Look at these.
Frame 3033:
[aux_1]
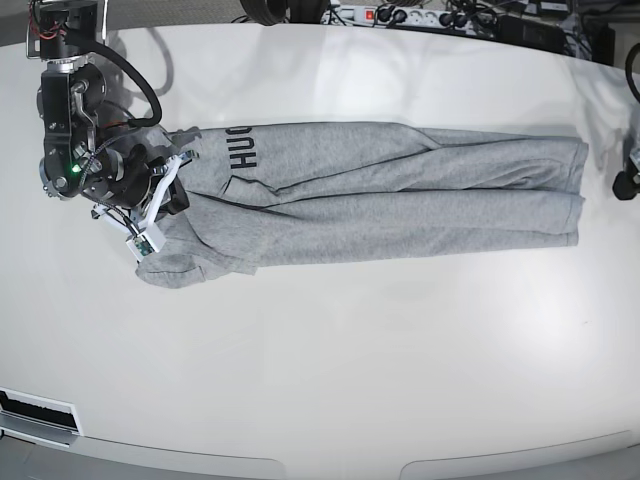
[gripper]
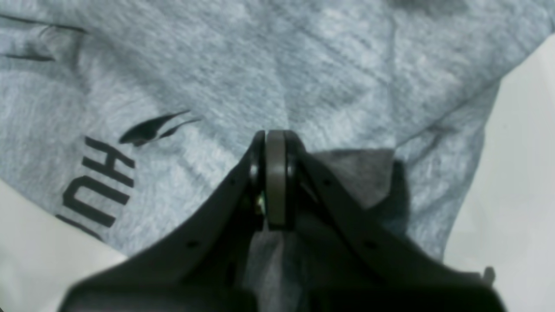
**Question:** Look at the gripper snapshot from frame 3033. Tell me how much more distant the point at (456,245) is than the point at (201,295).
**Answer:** around 0.080 m

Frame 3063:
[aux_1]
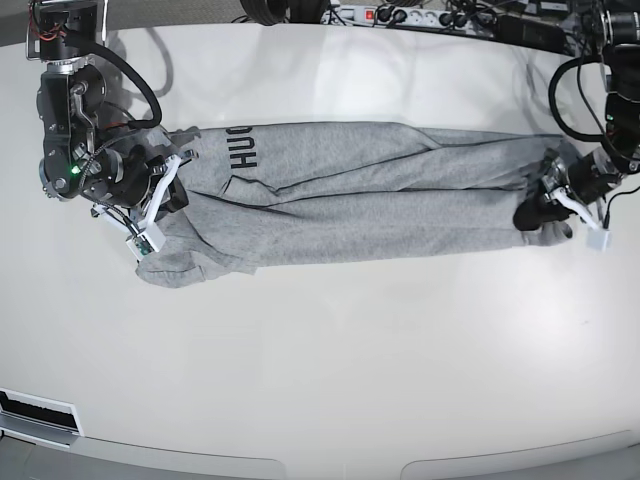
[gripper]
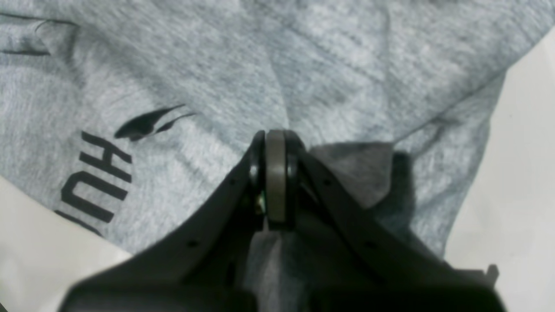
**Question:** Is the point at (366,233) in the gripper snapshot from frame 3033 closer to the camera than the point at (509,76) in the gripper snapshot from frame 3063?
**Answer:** yes

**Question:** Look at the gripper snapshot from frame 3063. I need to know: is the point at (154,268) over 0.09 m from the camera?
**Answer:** no

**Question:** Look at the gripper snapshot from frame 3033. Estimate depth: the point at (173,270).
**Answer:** around 0.049 m

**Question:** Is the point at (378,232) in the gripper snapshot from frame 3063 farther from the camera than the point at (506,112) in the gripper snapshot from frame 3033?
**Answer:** no

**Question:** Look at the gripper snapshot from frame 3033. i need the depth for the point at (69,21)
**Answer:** around 0.125 m

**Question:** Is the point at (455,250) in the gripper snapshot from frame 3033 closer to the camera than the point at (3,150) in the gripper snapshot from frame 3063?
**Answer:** yes

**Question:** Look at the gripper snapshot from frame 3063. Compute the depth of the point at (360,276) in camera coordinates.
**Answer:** around 0.053 m

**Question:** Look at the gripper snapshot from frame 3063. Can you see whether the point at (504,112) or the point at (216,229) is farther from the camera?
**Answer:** the point at (504,112)

